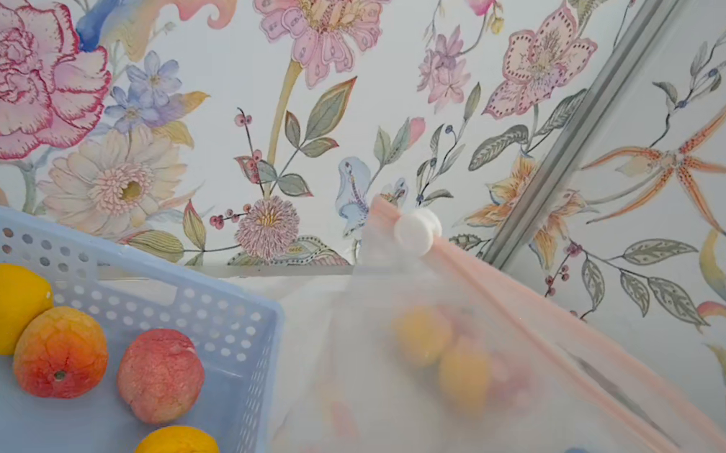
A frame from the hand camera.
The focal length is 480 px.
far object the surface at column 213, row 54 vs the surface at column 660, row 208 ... The surface at column 660, row 208
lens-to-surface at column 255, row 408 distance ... 13.2 inches
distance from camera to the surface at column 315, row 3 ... 20.2 inches
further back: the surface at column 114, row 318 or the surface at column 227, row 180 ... The surface at column 227, row 180
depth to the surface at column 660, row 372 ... 28.3 inches
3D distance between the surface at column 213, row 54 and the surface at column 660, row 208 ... 25.2 inches
